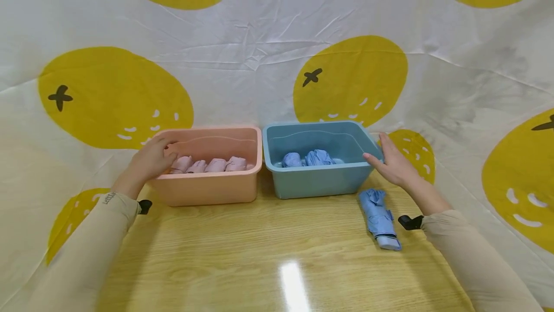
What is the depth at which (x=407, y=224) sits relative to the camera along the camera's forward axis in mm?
457

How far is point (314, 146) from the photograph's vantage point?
0.72 m

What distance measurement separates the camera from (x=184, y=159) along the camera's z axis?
67.8cm

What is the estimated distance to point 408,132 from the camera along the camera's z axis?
692 mm

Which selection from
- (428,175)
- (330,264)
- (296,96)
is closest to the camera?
(330,264)

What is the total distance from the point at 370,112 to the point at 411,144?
0.20m

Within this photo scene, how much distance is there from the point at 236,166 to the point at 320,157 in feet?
0.92

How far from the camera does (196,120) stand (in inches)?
24.27

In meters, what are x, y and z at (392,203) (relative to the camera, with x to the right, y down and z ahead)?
(0.354, 0.166, 0.617)

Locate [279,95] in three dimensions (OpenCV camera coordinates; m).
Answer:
(0.003, -0.192, 0.576)

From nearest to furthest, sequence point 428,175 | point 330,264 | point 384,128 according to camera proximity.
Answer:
point 330,264
point 428,175
point 384,128

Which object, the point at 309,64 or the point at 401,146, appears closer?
the point at 309,64

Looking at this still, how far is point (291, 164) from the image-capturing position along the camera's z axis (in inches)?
27.14

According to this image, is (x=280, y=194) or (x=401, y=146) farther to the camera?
(x=401, y=146)

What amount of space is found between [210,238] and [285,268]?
0.694 feet

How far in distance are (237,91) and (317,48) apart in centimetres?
23.7

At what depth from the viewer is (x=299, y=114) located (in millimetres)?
635

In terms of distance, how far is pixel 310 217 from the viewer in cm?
58.0

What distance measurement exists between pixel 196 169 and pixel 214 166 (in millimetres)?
57

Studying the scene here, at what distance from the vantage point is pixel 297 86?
563mm

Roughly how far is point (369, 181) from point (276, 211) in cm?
32.5

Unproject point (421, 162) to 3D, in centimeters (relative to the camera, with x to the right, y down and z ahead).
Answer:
(48.2, 2.9, 67.2)

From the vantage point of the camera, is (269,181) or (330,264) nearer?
(330,264)
